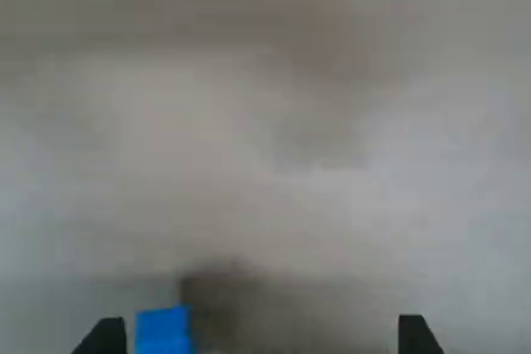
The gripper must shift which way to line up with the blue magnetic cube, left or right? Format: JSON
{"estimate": "left"}
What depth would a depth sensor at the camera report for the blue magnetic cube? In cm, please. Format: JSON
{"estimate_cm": 15.5}
